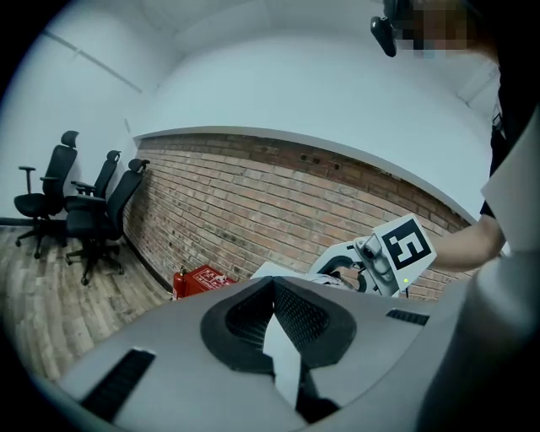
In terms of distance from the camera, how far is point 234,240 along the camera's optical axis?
2.502 ft

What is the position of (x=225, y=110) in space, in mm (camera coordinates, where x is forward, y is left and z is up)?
(665, 294, 688)

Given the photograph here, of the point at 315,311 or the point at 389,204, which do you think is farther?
the point at 389,204

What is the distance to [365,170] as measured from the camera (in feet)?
1.961

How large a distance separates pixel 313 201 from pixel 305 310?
651 millimetres

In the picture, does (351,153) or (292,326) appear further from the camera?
(351,153)

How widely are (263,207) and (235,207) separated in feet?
0.594

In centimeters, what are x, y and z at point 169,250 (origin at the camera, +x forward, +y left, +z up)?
(91.5, 88.3, -30.4)

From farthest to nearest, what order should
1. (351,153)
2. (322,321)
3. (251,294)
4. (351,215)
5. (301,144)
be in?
(301,144), (351,215), (351,153), (251,294), (322,321)

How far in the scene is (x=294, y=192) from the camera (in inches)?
27.26

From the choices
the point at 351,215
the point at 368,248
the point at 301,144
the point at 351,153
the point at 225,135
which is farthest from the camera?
the point at 225,135

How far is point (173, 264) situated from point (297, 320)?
1.247m

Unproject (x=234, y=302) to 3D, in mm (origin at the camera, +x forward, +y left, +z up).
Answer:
(63, 20, -50)

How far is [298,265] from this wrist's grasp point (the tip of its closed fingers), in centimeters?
61.5

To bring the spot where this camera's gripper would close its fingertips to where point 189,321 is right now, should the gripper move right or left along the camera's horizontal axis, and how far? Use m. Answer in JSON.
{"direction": "left", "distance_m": 0.047}

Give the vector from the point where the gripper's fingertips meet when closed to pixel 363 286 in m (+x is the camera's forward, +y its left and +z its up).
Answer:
(0.050, -0.139, -0.060)

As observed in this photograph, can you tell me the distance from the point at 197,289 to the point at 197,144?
1.066m

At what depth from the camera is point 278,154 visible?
722 millimetres

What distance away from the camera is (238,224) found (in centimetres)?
76.1

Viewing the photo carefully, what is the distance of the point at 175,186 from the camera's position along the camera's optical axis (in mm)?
927

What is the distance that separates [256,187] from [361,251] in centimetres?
65.9

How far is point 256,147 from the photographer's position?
0.760 meters

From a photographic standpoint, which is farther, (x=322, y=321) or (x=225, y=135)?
(x=225, y=135)

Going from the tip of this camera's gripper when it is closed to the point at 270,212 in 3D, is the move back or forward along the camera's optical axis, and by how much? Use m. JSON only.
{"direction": "forward", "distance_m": 0.608}

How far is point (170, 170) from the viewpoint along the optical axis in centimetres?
95.8

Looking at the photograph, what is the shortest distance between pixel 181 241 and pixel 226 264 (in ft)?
1.454

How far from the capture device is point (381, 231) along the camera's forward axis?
0.476ft
